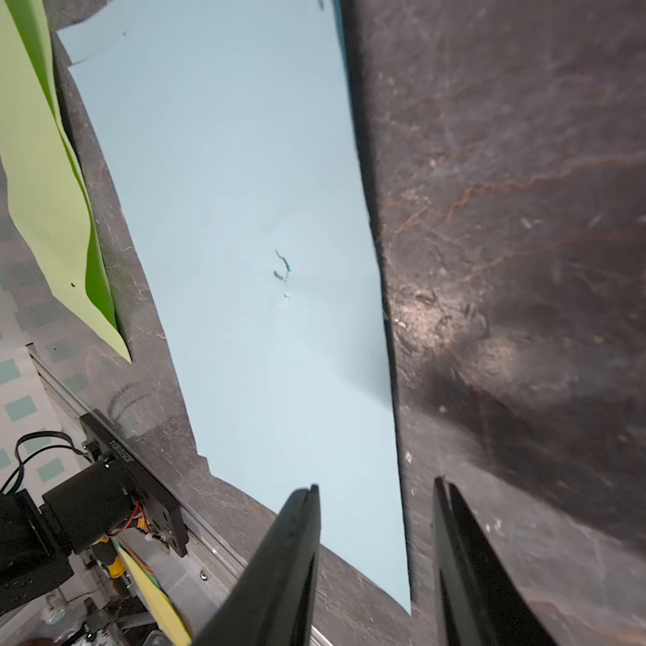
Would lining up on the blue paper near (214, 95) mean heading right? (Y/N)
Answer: N.
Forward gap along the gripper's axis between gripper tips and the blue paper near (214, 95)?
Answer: 6.8 centimetres.
